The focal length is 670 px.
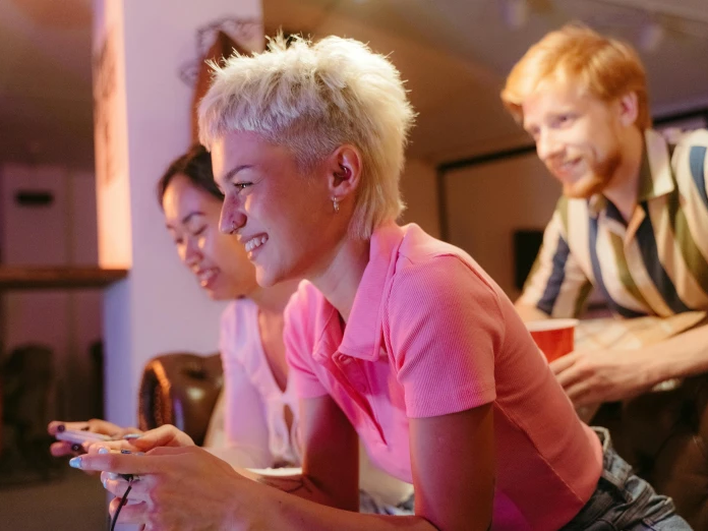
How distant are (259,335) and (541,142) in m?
0.61

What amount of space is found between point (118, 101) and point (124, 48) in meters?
0.11

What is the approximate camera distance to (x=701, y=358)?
3.39 feet

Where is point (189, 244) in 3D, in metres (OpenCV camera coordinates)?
(-0.27, -0.03, 1.11)

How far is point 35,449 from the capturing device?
3182mm

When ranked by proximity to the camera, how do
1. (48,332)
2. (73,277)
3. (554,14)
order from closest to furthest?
1. (73,277)
2. (554,14)
3. (48,332)

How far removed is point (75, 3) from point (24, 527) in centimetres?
152

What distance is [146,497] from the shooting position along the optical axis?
2.10 ft

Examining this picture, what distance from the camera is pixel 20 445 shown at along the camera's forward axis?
335 cm

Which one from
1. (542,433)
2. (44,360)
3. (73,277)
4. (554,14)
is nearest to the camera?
(542,433)

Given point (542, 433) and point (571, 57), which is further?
point (571, 57)

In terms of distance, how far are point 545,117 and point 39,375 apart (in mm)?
3515

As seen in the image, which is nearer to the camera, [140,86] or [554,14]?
[140,86]

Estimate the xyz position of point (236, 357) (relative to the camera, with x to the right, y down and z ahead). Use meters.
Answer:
(-0.20, 0.16, 1.15)

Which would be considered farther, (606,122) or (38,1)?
(38,1)

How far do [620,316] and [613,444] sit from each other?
0.30 metres

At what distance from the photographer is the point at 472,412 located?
0.64 meters

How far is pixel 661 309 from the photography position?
4.09 ft

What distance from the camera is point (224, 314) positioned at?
1.22 m

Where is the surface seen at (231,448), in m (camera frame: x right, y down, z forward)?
(-0.20, 0.29, 1.08)

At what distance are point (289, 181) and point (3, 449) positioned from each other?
302 cm

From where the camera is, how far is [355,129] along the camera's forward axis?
74cm

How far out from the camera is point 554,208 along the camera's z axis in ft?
4.98
